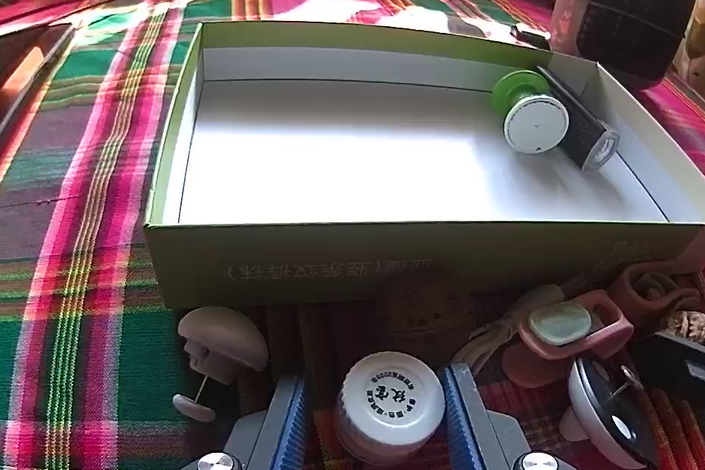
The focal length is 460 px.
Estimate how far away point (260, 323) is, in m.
0.138
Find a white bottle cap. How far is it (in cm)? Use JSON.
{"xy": [389, 406], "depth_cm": 11.1}
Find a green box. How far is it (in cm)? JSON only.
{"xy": [436, 260], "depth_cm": 13.5}
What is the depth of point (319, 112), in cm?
21.1
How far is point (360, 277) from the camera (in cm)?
13.6
